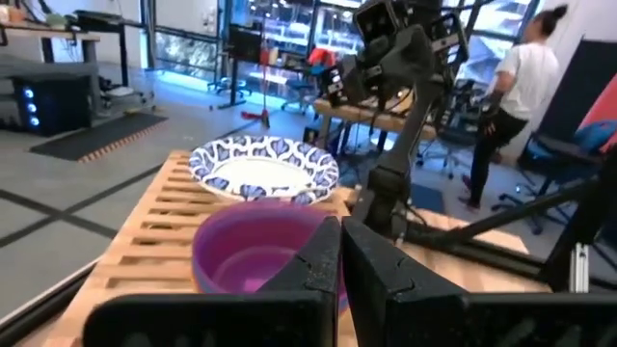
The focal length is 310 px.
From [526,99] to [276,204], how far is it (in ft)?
9.303

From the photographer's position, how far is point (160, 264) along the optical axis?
277mm

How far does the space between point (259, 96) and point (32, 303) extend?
4635mm

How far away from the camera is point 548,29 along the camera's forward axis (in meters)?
2.444

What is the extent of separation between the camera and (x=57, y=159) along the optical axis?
7.601 feet

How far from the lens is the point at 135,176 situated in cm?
229.2

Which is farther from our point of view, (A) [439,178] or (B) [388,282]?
(A) [439,178]

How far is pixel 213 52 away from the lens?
15.633 feet

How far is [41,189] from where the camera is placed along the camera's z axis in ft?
6.375

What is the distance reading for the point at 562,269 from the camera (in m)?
0.639

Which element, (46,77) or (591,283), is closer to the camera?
(591,283)

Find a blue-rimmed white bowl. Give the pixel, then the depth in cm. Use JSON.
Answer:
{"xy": [262, 173], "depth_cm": 45.3}

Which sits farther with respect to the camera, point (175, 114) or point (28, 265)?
point (175, 114)

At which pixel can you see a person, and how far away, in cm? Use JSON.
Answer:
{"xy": [522, 87], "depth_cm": 240.5}

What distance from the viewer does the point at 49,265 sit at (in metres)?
1.423

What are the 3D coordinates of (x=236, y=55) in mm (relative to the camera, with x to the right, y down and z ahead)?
(-1039, -1679, 4320)

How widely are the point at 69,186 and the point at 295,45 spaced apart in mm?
3527

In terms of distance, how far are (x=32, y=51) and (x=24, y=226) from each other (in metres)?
2.472

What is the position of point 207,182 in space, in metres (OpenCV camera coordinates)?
(-0.109, 0.007, 0.329)
